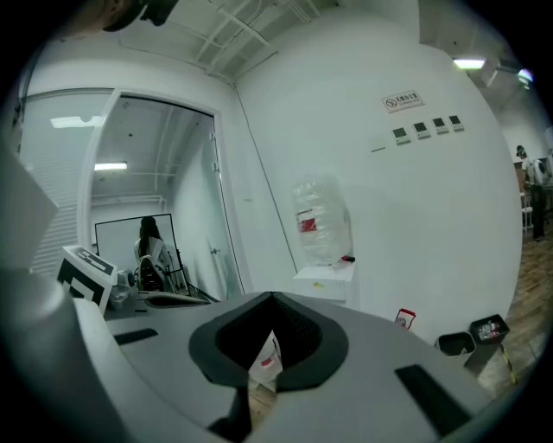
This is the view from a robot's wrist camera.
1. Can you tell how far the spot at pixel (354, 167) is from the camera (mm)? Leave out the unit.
656
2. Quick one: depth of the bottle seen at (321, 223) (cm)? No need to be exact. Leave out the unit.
58
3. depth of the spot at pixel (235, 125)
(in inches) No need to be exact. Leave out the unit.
45
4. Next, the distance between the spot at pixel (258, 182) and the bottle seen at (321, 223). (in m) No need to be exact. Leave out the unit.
0.72
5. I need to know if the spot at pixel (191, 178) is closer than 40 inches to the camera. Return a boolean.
False
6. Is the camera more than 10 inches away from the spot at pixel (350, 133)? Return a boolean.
True
